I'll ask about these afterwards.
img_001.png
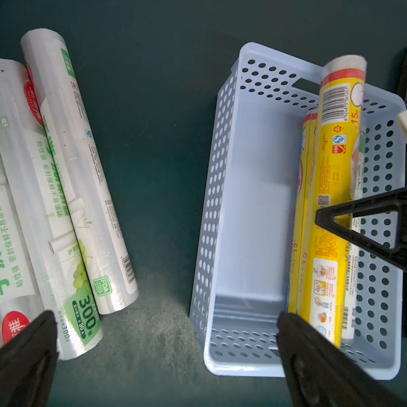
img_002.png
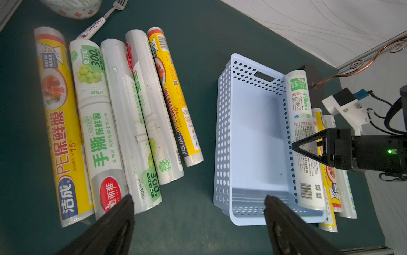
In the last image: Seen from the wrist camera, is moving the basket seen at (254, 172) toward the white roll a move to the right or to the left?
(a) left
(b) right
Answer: a
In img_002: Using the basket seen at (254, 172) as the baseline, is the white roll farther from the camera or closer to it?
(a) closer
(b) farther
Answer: a
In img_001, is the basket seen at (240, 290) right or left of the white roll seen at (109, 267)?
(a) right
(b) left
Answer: a
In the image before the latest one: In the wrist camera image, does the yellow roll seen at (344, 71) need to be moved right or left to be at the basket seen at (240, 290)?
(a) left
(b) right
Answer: a
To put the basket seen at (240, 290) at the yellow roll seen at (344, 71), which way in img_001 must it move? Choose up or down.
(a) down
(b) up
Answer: b
